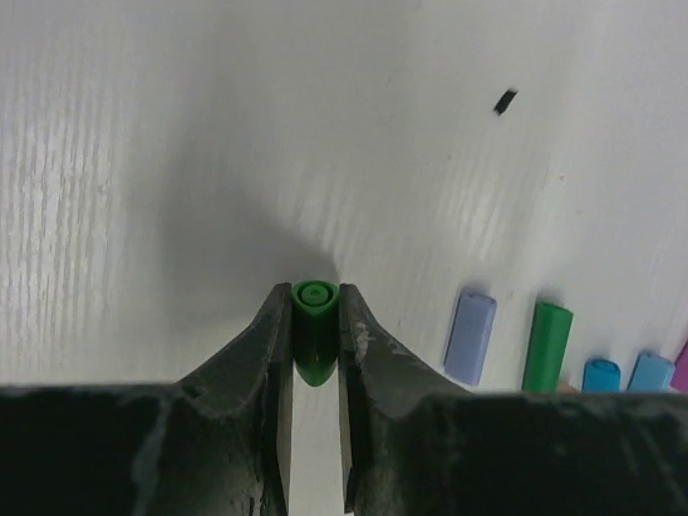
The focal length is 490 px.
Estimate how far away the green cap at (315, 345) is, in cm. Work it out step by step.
True size ≈ 3.0 cm
Edges: (315, 280), (315, 386)
Size in the image = 386 - 280 = 106 px
Depth = focal length · true size / size in the image = 490 · 3.0 / 106 = 13.9 cm
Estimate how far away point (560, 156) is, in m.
0.167
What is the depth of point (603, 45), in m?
0.161
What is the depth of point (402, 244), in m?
0.158
